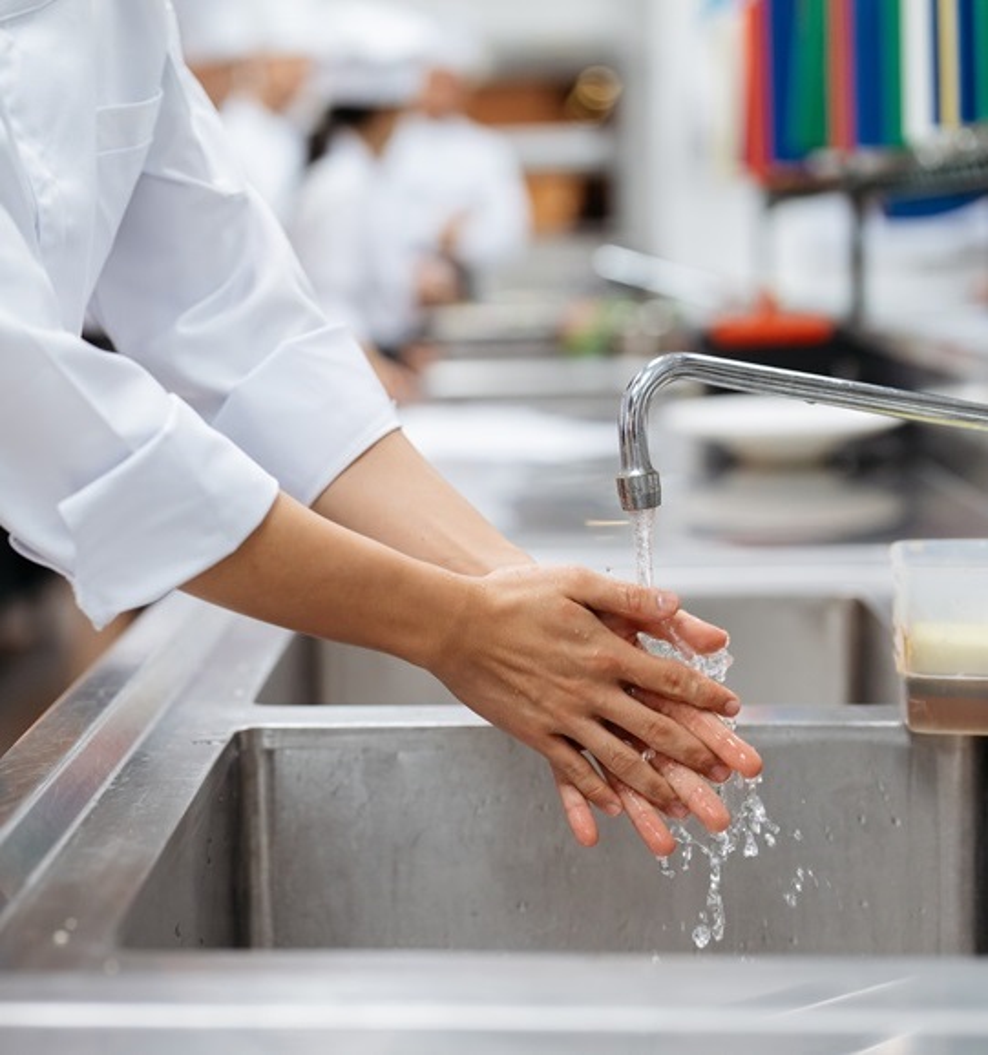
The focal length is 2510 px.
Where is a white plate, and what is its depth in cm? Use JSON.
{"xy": [773, 428], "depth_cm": 250.7}
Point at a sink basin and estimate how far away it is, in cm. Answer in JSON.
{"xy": [523, 869], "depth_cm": 156.4}
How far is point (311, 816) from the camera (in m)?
1.55
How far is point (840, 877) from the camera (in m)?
1.54
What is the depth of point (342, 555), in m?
1.34
